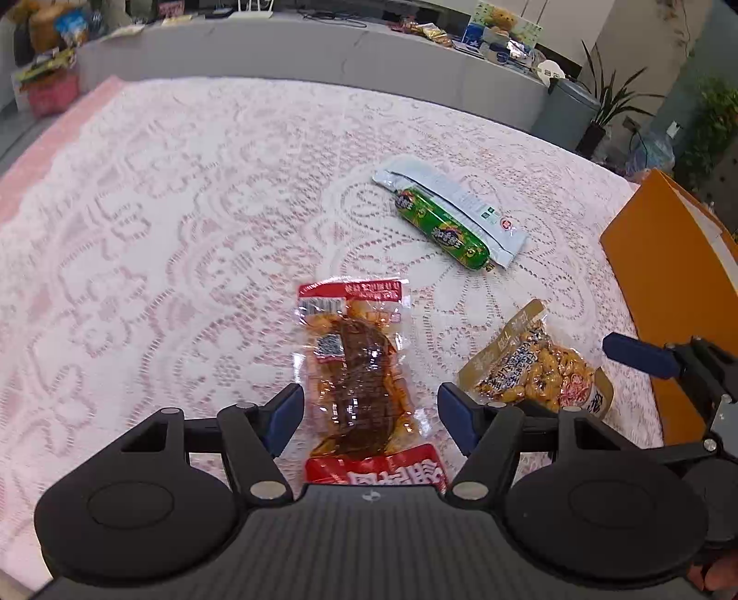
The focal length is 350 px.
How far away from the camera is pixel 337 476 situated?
132 mm

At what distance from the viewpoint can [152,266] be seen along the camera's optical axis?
19.8cm

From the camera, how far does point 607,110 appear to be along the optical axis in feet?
4.302

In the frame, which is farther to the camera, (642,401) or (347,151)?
(347,151)

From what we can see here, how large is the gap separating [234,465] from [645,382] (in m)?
0.329

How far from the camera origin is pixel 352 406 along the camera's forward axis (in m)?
0.156

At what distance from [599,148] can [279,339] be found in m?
2.249

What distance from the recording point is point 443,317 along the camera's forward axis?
222 millimetres

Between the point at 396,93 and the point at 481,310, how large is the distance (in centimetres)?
151.8

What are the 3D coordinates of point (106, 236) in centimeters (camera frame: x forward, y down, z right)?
(20.2, -5.7, -20.1)

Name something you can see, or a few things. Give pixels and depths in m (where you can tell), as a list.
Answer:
- white wrapper (463, 203): 0.278 m
- lace-covered table (185, 208)

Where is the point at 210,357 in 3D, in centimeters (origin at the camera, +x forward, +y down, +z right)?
(17.5, 2.5, -8.8)

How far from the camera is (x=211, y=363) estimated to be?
0.173 meters

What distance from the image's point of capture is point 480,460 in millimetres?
69

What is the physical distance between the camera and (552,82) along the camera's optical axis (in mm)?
1189

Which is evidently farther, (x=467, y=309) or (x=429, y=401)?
(x=467, y=309)

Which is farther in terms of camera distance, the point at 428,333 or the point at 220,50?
the point at 220,50

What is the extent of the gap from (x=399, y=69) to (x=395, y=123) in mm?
1232
